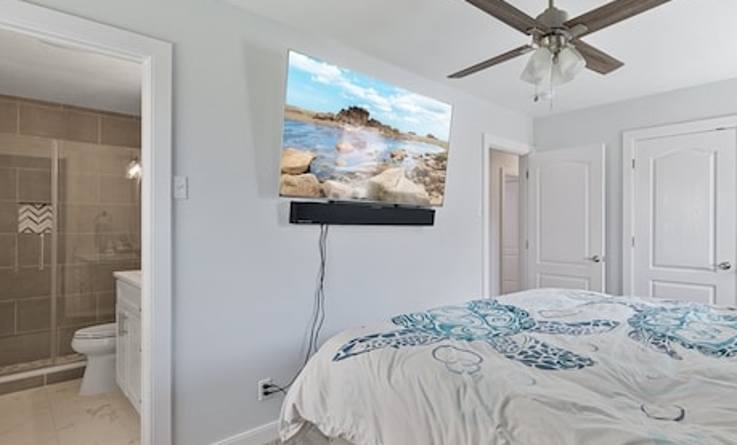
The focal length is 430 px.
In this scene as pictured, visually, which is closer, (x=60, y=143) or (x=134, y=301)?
(x=134, y=301)

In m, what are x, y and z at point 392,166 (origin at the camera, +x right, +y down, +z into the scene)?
(0.18, -0.38, 3.02)

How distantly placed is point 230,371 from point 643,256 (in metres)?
3.48

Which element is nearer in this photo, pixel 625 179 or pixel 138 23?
pixel 138 23

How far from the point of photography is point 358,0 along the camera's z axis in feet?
7.74

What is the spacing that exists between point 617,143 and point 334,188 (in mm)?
2822

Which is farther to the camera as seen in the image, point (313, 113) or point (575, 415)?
point (313, 113)

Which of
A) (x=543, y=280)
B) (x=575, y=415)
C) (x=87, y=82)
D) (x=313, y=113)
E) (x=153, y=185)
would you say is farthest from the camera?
(x=543, y=280)

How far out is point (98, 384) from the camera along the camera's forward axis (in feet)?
10.7

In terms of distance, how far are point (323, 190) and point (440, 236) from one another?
1251 mm

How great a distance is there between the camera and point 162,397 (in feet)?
6.93

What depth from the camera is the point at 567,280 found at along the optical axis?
407 centimetres

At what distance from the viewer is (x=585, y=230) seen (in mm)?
3975

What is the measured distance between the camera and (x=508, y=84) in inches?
138

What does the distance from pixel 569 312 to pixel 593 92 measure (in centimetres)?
240

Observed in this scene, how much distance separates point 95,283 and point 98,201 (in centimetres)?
71

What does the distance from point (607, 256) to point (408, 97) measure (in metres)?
2.45

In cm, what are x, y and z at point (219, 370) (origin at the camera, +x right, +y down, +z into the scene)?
(-78, 79, 232)

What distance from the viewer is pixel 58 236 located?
381cm

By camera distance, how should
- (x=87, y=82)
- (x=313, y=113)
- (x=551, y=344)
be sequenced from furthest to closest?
(x=87, y=82) > (x=313, y=113) > (x=551, y=344)

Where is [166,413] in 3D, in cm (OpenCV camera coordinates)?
(-96, 93, 211)

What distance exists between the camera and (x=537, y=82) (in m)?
2.05

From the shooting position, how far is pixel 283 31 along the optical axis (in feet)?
8.75
